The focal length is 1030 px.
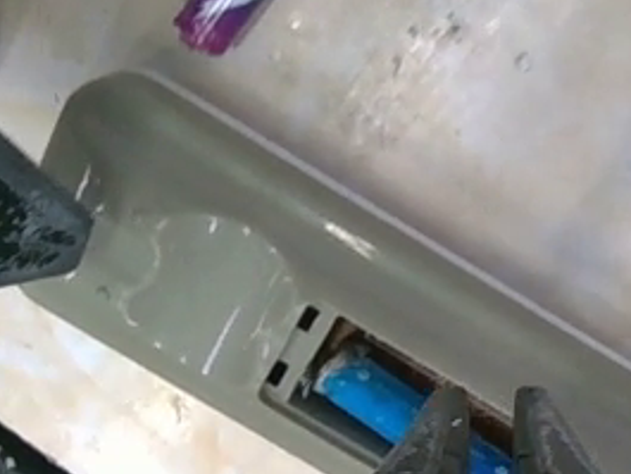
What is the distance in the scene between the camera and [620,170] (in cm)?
17.8

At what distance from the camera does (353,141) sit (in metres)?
0.192

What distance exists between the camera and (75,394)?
9.06 inches

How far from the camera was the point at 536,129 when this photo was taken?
180mm

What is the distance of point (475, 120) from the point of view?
0.184 m

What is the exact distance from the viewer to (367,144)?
0.191 m

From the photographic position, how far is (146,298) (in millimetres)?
192

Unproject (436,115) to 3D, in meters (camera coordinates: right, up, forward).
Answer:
(0.022, 0.022, 0.186)

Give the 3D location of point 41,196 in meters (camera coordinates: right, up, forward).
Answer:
(-0.040, 0.006, 0.165)

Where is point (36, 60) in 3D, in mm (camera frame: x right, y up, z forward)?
(-50, 33, 207)

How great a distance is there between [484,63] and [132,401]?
0.342ft

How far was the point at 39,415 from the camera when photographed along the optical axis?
235mm

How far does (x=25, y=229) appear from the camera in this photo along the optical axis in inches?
6.60

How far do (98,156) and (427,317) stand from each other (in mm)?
62
